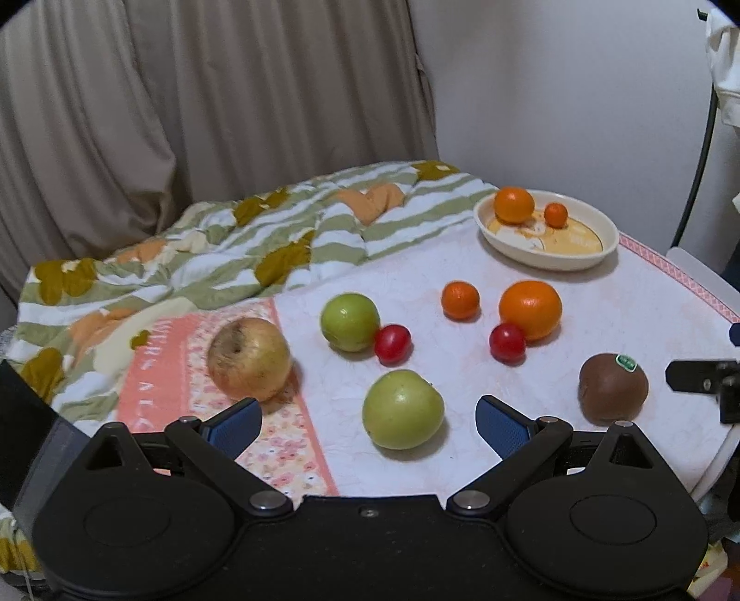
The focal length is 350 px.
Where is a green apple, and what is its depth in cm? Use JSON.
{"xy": [402, 407], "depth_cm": 21.0}
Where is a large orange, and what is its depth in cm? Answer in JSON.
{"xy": [512, 203], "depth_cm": 41.8}
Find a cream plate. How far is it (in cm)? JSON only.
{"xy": [509, 245], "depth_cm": 35.1}
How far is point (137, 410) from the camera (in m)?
0.273
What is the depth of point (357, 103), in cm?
130.2
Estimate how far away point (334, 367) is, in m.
0.303
